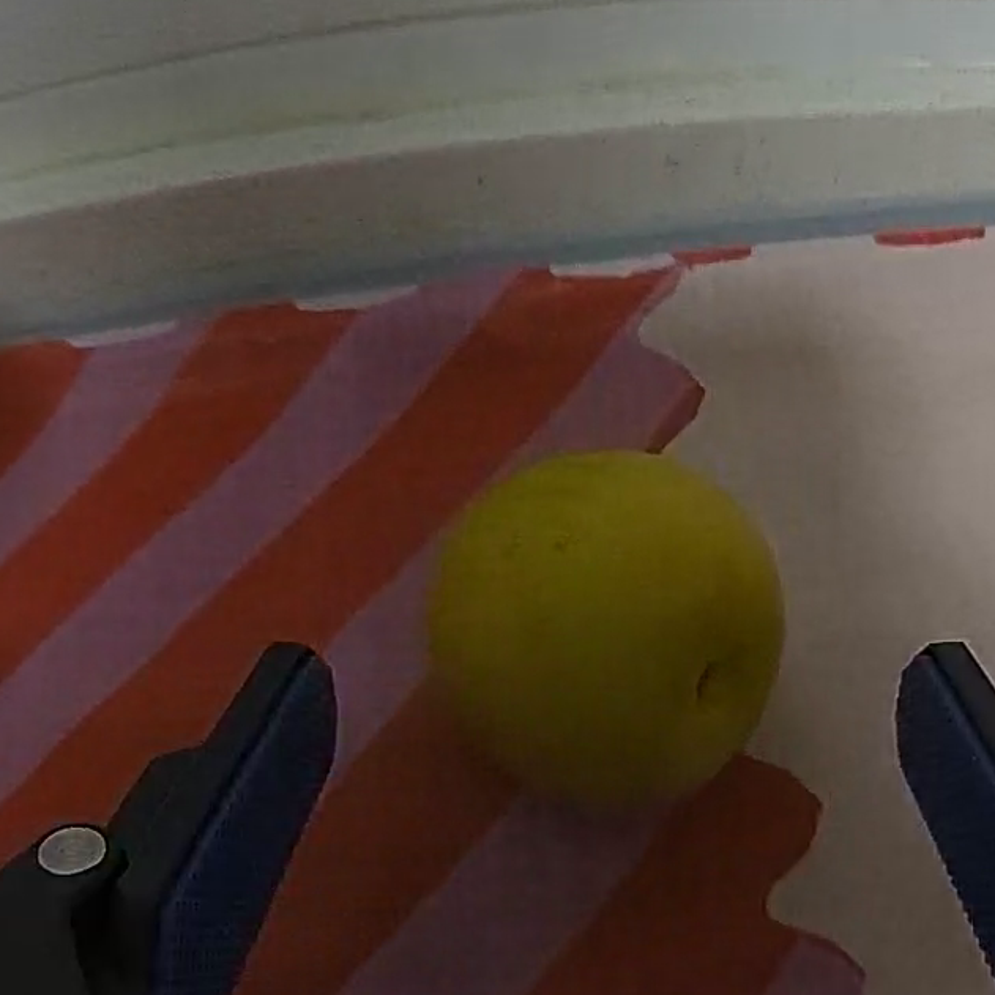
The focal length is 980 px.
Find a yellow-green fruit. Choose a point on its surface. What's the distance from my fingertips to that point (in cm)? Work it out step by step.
Where the fingertips would meet: pixel (624, 658), depth ~ 12.9 cm
Yellow-green fruit: pixel (606, 617), depth ~ 11.2 cm
Forward = object depth - fingertip depth = 11.2 - 12.9 = -1.7 cm
Right of the fingertips ~ -0.2 cm
Down from the fingertips ~ -1.0 cm
Straight-line distance = sqrt(forward**2 + right**2 + down**2) = sqrt((-1.7)**2 + (-0.2)**2 + (-1.0)**2) = 2.0 cm
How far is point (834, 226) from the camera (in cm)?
20.0
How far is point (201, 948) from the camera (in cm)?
6.9
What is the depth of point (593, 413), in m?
0.184
